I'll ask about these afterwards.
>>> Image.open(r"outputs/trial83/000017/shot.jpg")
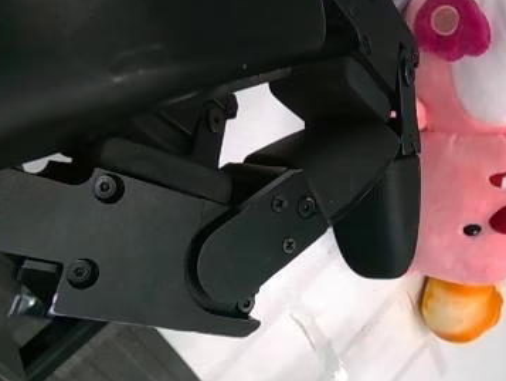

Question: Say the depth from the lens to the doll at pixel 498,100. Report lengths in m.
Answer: 0.267

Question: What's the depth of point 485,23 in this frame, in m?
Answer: 0.250

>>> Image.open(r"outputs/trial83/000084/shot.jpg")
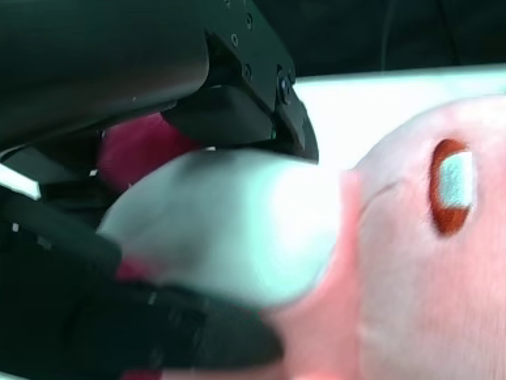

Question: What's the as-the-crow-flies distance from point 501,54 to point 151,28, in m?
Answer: 0.888

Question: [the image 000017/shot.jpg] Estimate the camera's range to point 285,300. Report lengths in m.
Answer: 0.358

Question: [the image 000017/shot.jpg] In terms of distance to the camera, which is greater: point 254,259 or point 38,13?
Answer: point 254,259

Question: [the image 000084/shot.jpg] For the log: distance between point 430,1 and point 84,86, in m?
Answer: 0.804

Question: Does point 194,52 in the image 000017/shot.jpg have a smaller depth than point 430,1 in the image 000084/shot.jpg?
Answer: yes

